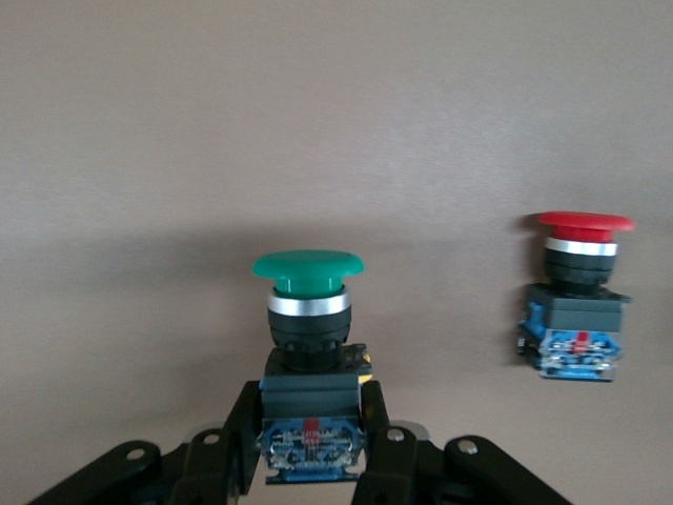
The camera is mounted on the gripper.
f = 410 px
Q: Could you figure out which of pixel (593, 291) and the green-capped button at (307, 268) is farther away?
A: Pixel (593, 291).
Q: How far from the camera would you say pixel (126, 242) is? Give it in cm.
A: Depth: 20.9 cm.
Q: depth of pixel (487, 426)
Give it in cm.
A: Roughly 21.7 cm from the viewpoint.
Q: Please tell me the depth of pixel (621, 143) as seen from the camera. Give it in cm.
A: The depth is 19.9 cm.
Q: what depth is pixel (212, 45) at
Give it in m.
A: About 0.197 m from the camera.
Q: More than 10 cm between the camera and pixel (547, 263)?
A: yes
